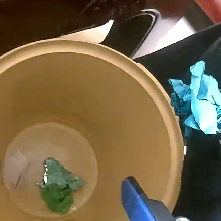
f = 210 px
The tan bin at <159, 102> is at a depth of 0.284 metres.
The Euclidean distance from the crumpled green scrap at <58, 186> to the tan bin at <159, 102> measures 0.273 metres.
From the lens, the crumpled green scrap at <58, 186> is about 0.410 metres away.
